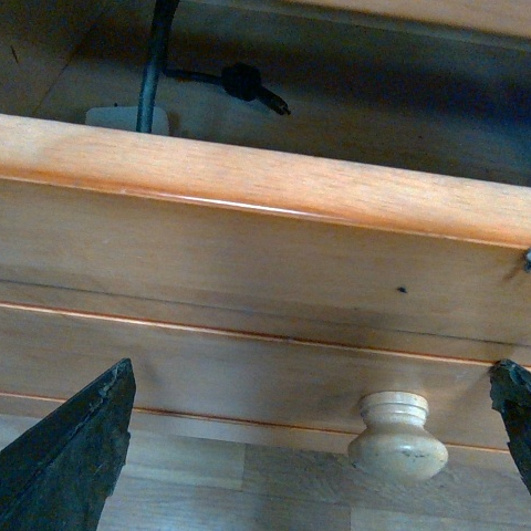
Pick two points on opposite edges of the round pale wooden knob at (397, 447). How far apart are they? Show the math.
Real size ≈ 2.0 cm
Endpoints: (396, 480), (401, 392)
Size in the image = √((401 - 396)² + (480 - 392)²) = 88 px
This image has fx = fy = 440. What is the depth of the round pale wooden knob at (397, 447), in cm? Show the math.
Depth = focal length · real size / size in the image = 440 · 2.0 / 88 = 10.0 cm
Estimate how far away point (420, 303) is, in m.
0.079
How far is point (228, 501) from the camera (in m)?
0.401
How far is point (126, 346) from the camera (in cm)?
10.4
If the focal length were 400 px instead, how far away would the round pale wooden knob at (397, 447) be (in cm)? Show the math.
Depth = focal length · real size / size in the image = 400 · 2.0 / 88 = 9.1 cm
